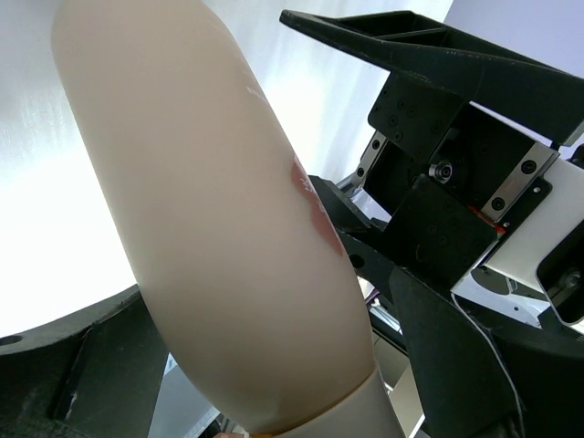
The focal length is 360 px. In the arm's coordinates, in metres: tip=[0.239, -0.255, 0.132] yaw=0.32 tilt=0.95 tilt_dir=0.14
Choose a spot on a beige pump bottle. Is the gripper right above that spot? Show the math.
Beige pump bottle: at (240, 262)
Where the gripper would land: (107, 141)
Gap right in the image ~ -0.026 m, ignoring height (the point only appears right of the landing spot because of the viewpoint)
Gap up in the image ~ 0.057 m, ignoring height (the point only appears below the landing spot because of the viewpoint)
Image right, in the arm's axes = (cos(yaw), sin(yaw)) = (cos(0.32), sin(0.32)) = (0.949, 0.315)
Image up, in the arm's axes = (-sin(yaw), cos(yaw)) = (-0.315, 0.949)
Move = gap right * image right + gap up * image up = -0.026 * (0.949, 0.315) + 0.057 * (-0.315, 0.949) = (-0.043, 0.046) m
Goal = tip + move = (0.239, -0.255) + (-0.043, 0.046) = (0.196, -0.209) m
Length of the move = sqrt((-0.043)**2 + 0.046**2) = 0.063 m
Lined up (within 0.02 m)? 0.063 >= 0.02, so no
